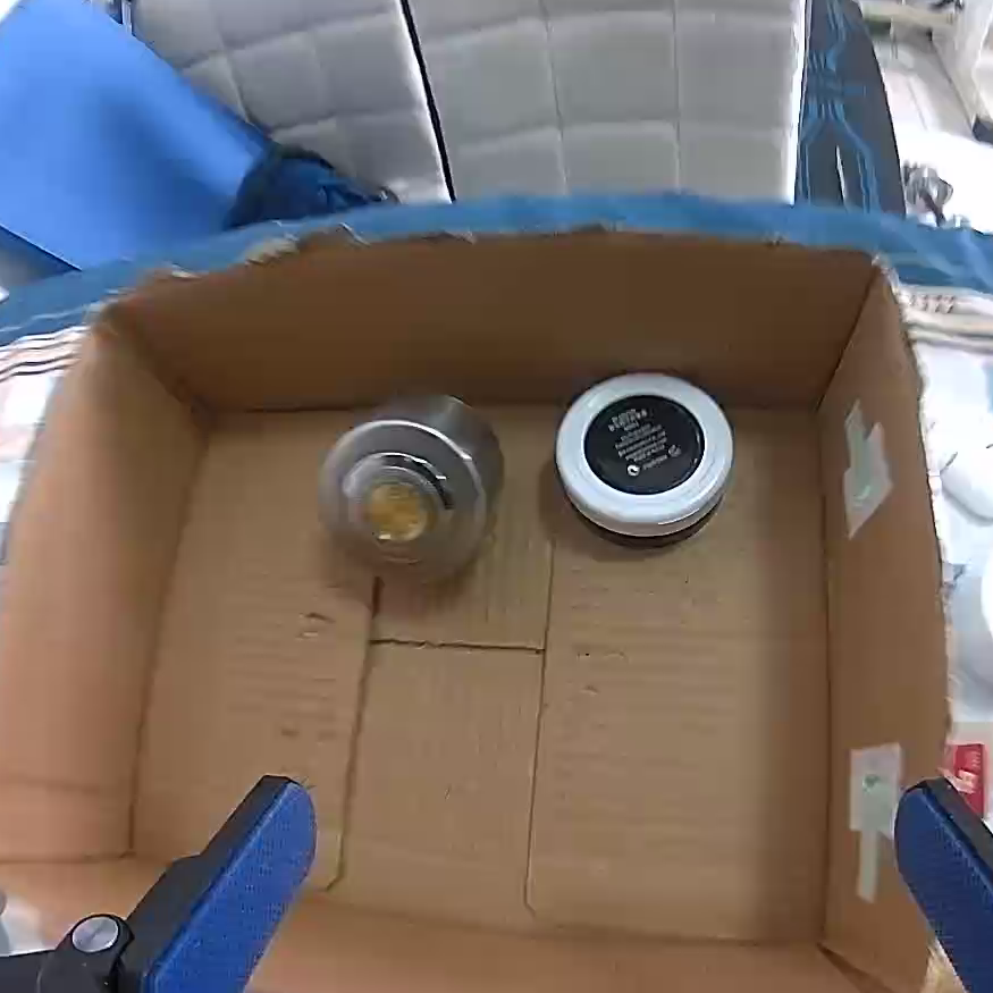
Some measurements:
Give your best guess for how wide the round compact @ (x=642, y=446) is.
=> 6.8 cm
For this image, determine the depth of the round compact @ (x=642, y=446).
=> 26.9 cm
